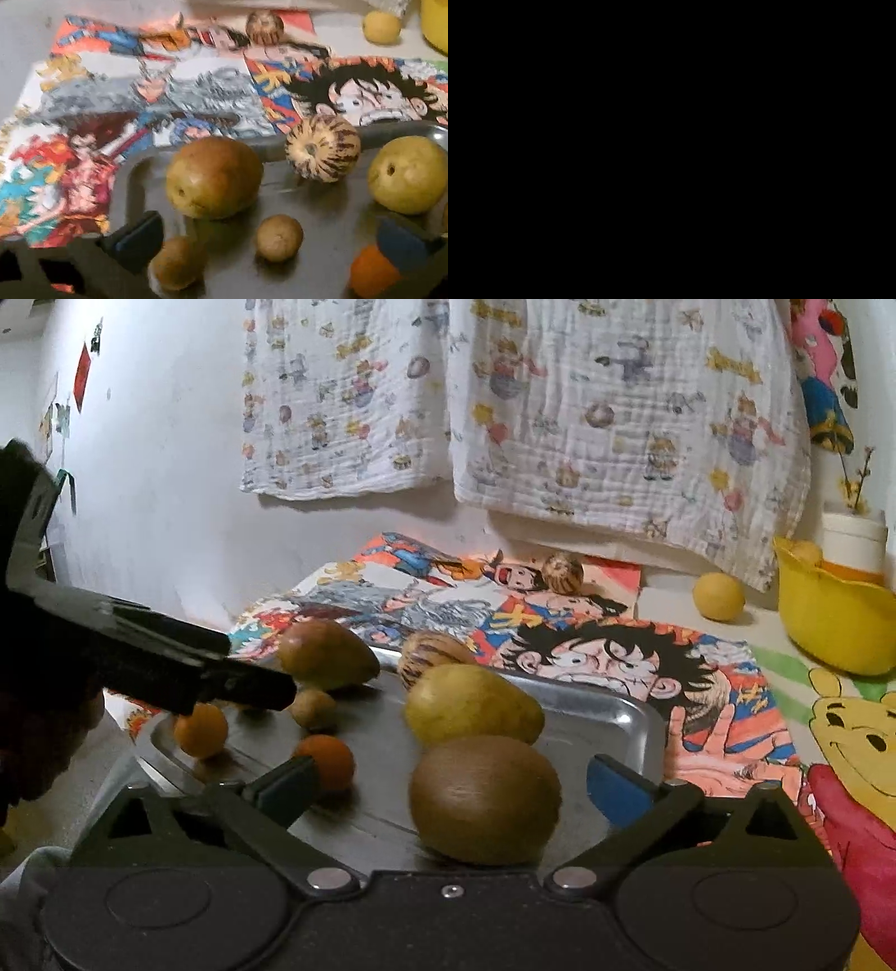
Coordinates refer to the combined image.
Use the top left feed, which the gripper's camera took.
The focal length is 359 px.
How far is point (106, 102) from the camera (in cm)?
32.2
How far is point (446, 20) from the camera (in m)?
0.481
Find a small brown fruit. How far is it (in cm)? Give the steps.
Location: (278, 236)
Opposite edges: (255, 231), (300, 247)
Span in the image = √((300 - 255)² + (247 - 231)²) = 48 px
Actual span ≈ 2.6 cm
Depth = focal length × actual span / span in the image = 359 × 2.6 / 48 = 19.4 cm
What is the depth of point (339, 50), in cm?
50.5
